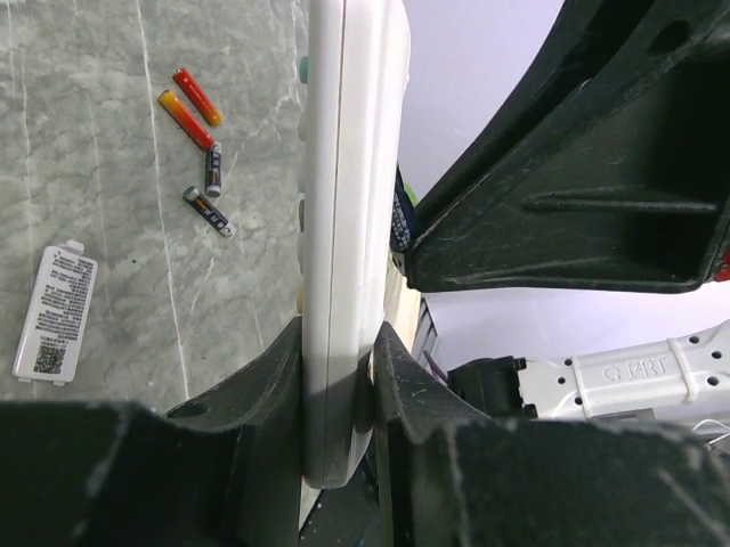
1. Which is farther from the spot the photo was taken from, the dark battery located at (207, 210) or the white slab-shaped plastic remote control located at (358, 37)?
dark battery
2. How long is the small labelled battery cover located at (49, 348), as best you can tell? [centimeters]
6.1
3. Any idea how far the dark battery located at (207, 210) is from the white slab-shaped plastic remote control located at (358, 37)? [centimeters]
23.6
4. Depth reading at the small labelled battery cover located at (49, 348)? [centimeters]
18.4
